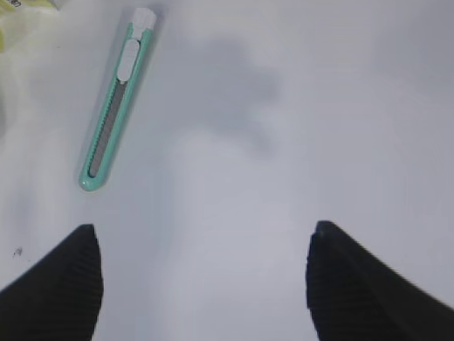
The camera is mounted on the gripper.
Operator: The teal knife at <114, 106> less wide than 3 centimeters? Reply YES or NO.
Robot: YES
